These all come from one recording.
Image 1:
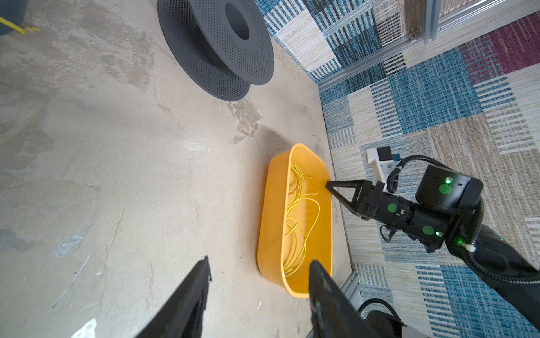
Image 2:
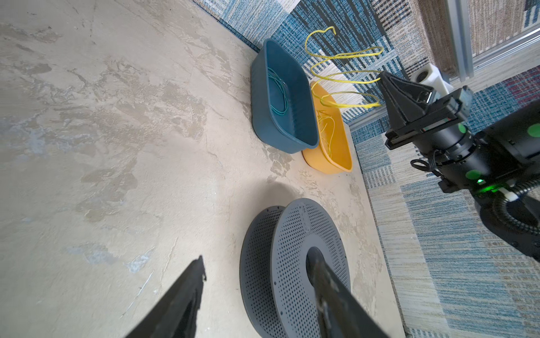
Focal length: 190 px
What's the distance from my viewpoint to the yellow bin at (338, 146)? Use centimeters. Around 57.9 centimetres.
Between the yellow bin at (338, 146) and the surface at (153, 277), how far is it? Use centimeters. My estimate is 54.3 centimetres.
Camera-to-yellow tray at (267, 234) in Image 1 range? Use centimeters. I'd say 31.9 centimetres.
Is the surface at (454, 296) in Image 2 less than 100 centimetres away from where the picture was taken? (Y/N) Y
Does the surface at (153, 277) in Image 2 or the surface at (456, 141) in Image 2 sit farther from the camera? The surface at (456, 141) in Image 2 is the more distant one.
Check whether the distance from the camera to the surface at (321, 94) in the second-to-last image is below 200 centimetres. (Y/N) Y
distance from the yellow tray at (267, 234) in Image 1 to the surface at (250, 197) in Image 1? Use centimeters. roughly 6.6 centimetres
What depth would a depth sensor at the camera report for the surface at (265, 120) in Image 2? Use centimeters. 35.8 centimetres or so.
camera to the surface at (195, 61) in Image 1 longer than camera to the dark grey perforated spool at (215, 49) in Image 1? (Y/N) Y
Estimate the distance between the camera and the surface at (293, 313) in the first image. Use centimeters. 37.3 centimetres.
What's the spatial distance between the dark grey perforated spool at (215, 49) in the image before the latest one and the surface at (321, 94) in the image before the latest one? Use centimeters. Somewhere around 73.5 centimetres.
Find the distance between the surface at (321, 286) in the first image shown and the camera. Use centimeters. The depth is 7.4 centimetres.
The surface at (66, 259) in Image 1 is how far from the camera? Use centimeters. Roughly 15.7 centimetres.
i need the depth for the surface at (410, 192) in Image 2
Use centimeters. Looks like 68.0 centimetres.
